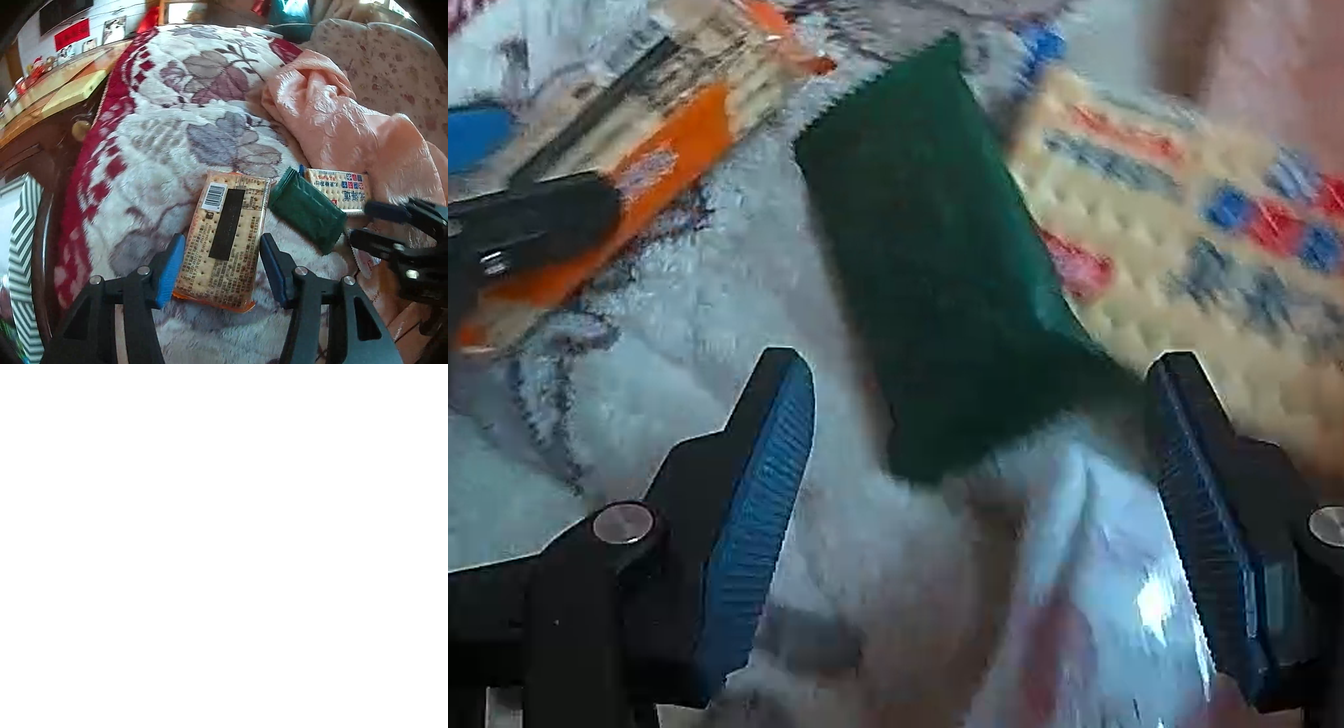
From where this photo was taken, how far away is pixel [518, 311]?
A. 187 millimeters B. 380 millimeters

A

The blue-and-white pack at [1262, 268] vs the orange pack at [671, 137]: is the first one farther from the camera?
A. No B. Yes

A

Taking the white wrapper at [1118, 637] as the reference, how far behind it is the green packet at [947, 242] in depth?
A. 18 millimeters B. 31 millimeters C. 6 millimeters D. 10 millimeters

B

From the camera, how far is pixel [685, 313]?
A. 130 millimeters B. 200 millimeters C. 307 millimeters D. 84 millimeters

B

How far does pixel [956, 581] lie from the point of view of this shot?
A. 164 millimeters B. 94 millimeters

A

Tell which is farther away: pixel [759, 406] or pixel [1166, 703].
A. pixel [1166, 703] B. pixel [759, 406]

A

